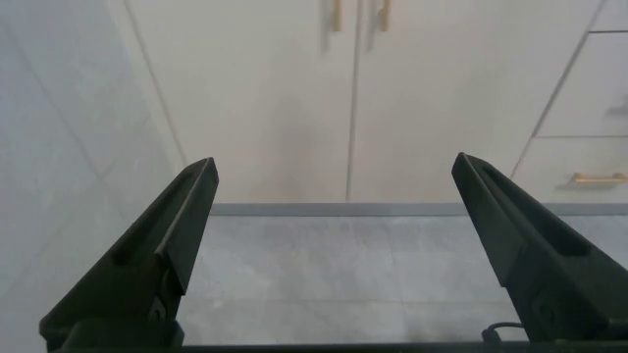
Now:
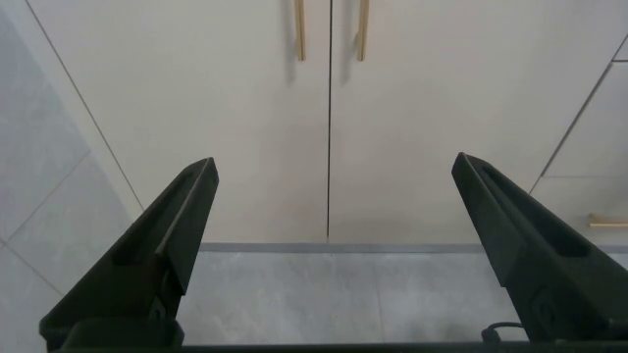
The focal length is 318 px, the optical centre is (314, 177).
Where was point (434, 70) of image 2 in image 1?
[442, 39]
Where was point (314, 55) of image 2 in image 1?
[346, 27]
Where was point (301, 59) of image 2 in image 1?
[335, 30]
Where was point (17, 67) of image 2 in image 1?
[109, 36]
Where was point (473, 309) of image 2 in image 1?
[476, 260]
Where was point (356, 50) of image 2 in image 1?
[380, 23]
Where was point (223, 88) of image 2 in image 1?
[270, 56]
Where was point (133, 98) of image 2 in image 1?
[195, 65]
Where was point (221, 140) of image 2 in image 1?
[263, 103]
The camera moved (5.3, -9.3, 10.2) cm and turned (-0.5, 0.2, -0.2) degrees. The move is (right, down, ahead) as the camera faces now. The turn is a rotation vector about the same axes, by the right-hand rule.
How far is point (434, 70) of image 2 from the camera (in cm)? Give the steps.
Match in image 1: (442, 39)
Lens distortion: small
Without the rotation = (442, 39) rotated by (0.5, -0.2, 0.2) degrees = (442, 36)
Shift in y = 36 − 70 = -34 px
Pixels from centre = 36 − 177 = -141 px
Depth = (focal length × move down − pixels from centre × move ahead) / shift = (318 × (-9.3) − (-141) × 10.2) / (-34) = (-2957.4 − (-1438.2)) / (-34) = -1519.2 / (-34) = 44.7 cm
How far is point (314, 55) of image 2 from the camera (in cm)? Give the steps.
Match in image 1: (346, 27)
Lens distortion: small
Without the rotation = (346, 27) rotated by (0.5, -0.2, 0.2) degrees = (346, 24)
Shift in x = 346 − 314 = 32 px
Pixels from centre = 346 − 314 = 32 px
Depth = (focal length × move right − pixels from centre × move ahead) / shift = (318 × 5.3 − 32 × 10.2) / 32 = (1685.4 − 326.4) / 32 = 1359 / 32 = 42.5 cm
